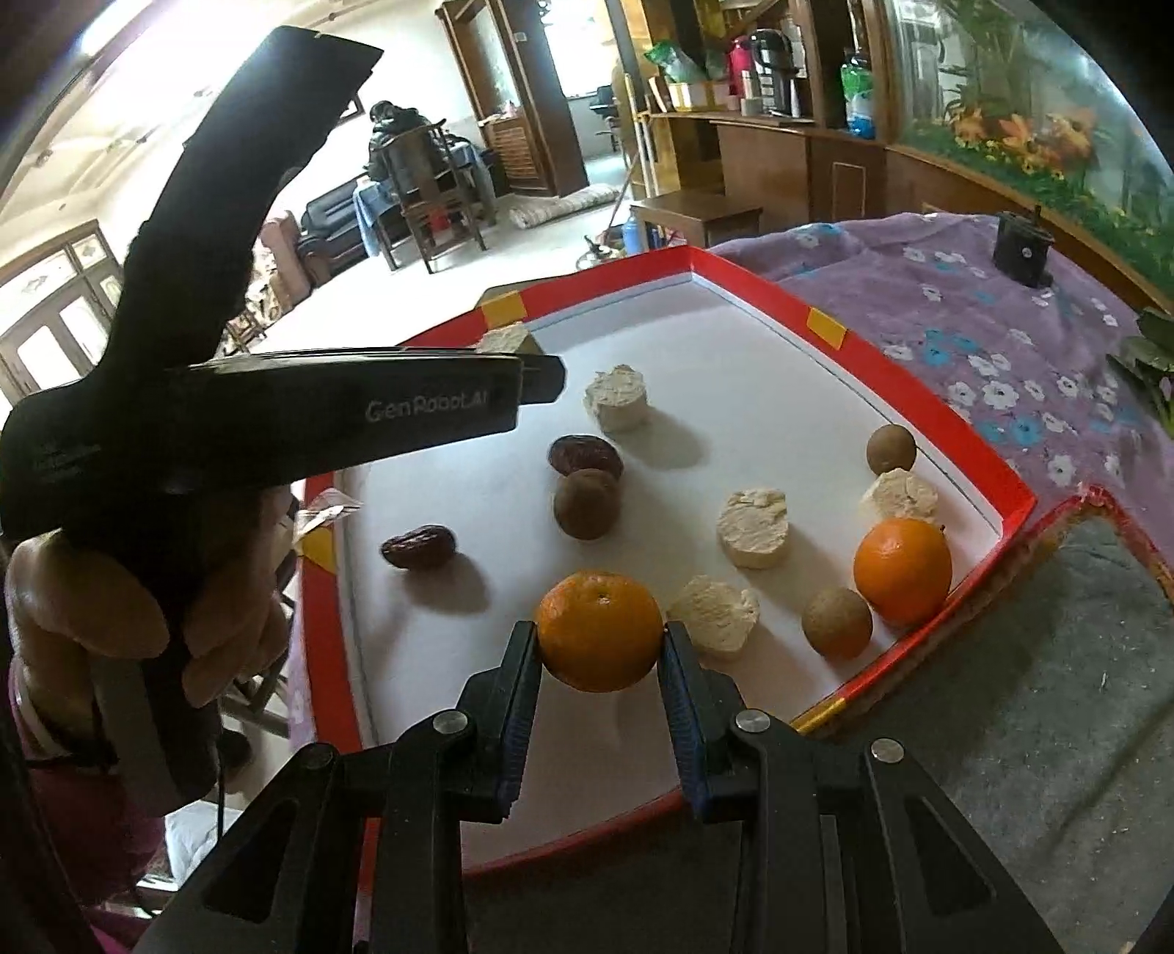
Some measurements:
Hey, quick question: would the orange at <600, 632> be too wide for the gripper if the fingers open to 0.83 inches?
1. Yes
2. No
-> 1.
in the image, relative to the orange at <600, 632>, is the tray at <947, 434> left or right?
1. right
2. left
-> 1.
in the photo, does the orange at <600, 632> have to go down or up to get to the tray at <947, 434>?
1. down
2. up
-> 2.
